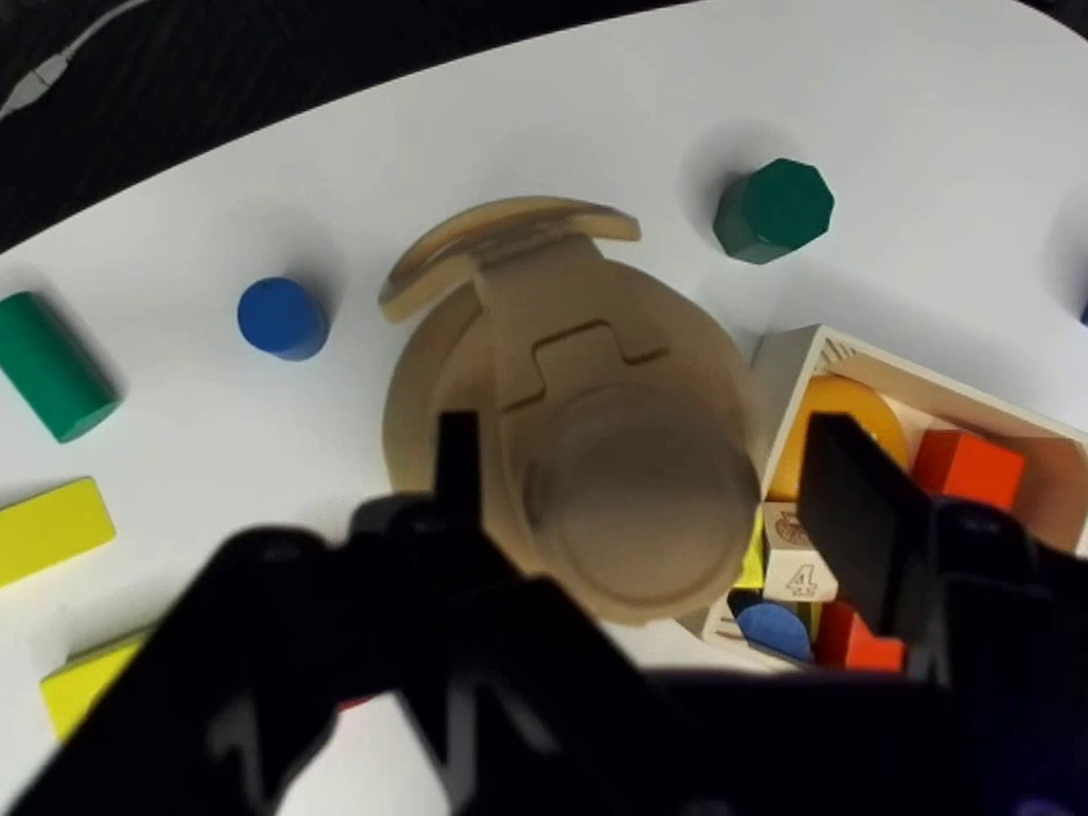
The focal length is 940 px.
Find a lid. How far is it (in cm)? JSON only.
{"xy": [645, 497], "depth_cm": 16.1}
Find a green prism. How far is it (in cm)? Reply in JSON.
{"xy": [780, 210], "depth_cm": 39.2}
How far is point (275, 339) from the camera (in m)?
0.358
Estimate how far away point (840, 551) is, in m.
0.149
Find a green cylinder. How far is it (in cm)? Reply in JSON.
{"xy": [46, 368], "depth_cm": 38.8}
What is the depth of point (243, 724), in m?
0.092
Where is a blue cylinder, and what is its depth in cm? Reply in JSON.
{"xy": [284, 318], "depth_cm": 35.8}
